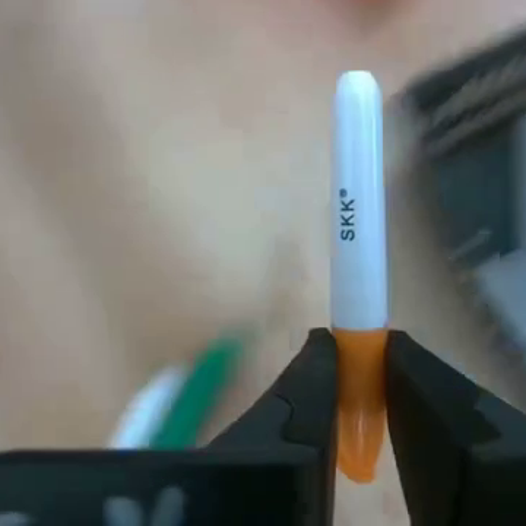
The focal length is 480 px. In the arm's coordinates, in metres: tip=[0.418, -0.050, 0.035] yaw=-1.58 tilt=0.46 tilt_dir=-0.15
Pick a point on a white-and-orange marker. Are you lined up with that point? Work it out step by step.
White-and-orange marker: at (355, 256)
Where the gripper would land: (361, 347)
Error right in the picture ~ -0.003 m
Error up in the picture ~ 0.020 m
Picture right, in the arm's axes = (cos(yaw), sin(yaw)) = (cos(-1.58), sin(-1.58)) = (-0.009, -1.000)
Picture up, in the arm's axes = (-sin(yaw), cos(yaw)) = (1.000, -0.009)
Move = error right * picture right + error up * picture up = -0.003 * (-0.009, -1.000) + 0.020 * (1.000, -0.009) = (0.020, 0.003) m
New position = tip + move = (0.418, -0.050) + (0.020, 0.003) = (0.438, -0.047) m
Length of the move = sqrt(0.020**2 + 0.003**2) = 0.02022 m
Lined up (within 0.02 m)? 0.02022 >= 0.02, so no
